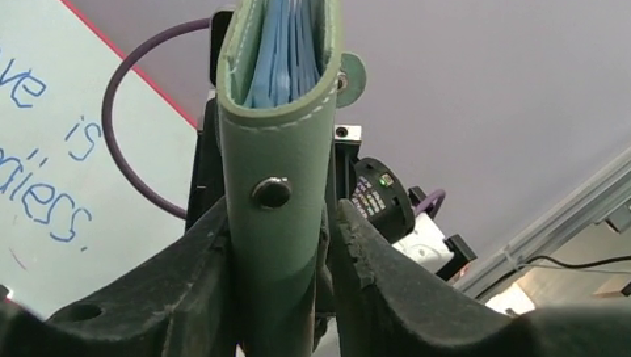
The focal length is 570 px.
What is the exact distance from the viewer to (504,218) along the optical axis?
0.848m

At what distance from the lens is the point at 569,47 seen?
773 millimetres

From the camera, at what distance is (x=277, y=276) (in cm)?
11.2

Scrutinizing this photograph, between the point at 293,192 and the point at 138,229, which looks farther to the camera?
the point at 138,229

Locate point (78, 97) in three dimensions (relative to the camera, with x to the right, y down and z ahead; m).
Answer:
(-0.278, -0.094, 0.647)

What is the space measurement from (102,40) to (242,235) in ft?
2.114

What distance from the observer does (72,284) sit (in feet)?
2.026

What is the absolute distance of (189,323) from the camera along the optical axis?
0.075m

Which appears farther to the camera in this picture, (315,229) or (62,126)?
(62,126)

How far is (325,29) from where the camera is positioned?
10.2cm

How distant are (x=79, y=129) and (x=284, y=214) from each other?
60.8 centimetres

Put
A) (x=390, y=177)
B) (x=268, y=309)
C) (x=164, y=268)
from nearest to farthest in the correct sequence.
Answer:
(x=164, y=268) < (x=268, y=309) < (x=390, y=177)

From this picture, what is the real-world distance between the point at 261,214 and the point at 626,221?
2.757ft

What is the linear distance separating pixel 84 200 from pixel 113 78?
0.142 metres

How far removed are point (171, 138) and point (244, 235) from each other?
628 mm

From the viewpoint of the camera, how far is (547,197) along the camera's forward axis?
0.844 m

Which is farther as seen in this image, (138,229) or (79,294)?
(138,229)

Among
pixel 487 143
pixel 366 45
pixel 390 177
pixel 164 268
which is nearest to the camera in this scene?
pixel 164 268

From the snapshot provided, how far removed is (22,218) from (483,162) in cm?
59.7

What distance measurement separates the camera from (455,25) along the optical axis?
750 millimetres

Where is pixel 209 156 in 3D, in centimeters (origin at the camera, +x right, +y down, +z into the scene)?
(-4.8, -1.0, 25.5)

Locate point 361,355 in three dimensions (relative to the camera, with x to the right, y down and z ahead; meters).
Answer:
(0.007, 0.026, 0.087)

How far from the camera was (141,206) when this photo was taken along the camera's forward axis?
2.218 ft
